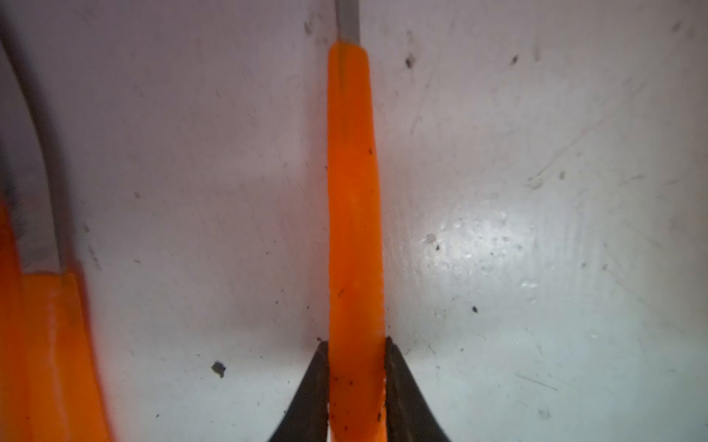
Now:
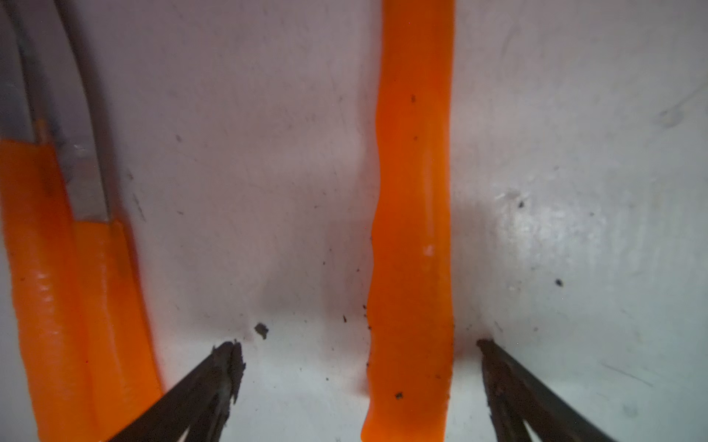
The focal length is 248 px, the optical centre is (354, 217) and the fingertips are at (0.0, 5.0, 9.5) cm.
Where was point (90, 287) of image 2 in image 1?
[36, 340]
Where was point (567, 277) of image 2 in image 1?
[480, 304]
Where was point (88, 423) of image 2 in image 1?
out of view
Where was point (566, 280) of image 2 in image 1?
[480, 307]
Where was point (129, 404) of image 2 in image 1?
out of view
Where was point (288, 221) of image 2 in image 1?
[243, 266]
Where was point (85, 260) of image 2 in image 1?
[31, 312]
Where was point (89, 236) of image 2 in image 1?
[38, 289]
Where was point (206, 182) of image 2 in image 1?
[163, 233]
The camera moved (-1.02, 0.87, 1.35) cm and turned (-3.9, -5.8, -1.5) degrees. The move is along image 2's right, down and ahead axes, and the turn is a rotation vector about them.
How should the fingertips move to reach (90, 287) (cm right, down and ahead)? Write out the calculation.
In image 1: (36, 340)
Lens distortion: small, but non-square pixels can throw off triangulation
Depth by eye ≈ 9.4 cm
Right of the camera ≈ -10.1 cm
Down from the camera ≈ 2.5 cm
Offset = (right, down, depth) - fingertips = (-10.1, 2.5, 9.4) - (0.0, 5.0, 9.5) = (-10.1, -2.5, -0.1) cm
Is that point where the fingertips would close? no
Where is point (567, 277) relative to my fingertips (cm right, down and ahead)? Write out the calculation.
In image 1: (480, 304)
Lens distortion: small
With the camera's turn undone = (480, 304) rotated by (3.9, 5.8, 1.5) degrees = (508, 294)
Shift in x = 508 - 567 = -59 px
Pixels from centre = 508 - 354 = 154 px
Depth = (focal length · move right - pixels from centre · move ahead) / shift = (248 · (-1.02) - 154 · 1.35) / (-59) = (-252.96 - 207.9) / (-59) = -460.86 / (-59) = 7.8 cm
Right of the camera = (x - centre x) · depth / focal length = (567 - 354) · 7.8 / 248 = 6.7 cm
Down from the camera = (y - centre y) · depth / focal length = (277 - 217) · 7.8 / 248 = 1.9 cm
Offset = (right, down, depth) - fingertips = (6.7, 1.9, 7.8) - (0.0, 5.0, 9.5) = (6.7, -3.1, -1.7) cm
Is that point where the fingertips would close? no
